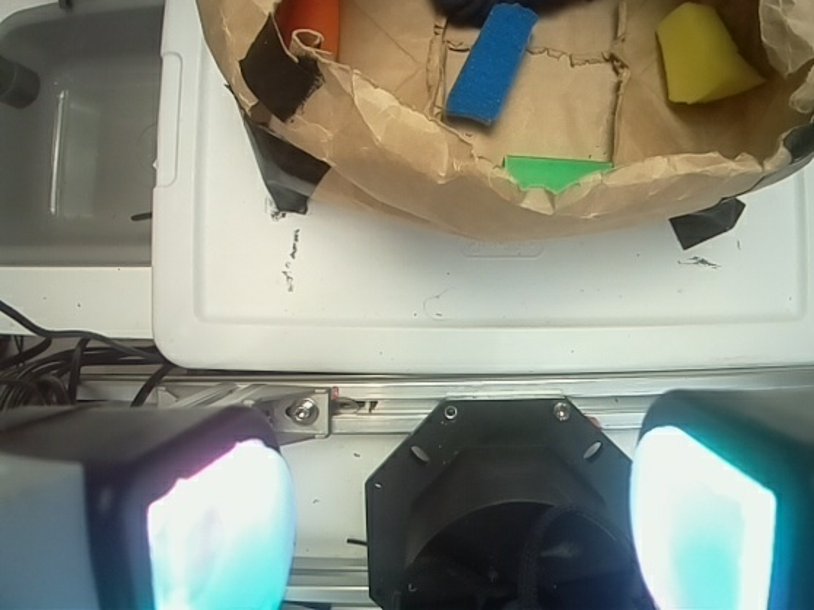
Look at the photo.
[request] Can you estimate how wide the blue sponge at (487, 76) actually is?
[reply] 27 mm.
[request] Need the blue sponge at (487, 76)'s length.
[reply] 72 mm.
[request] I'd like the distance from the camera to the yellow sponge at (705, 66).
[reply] 246 mm.
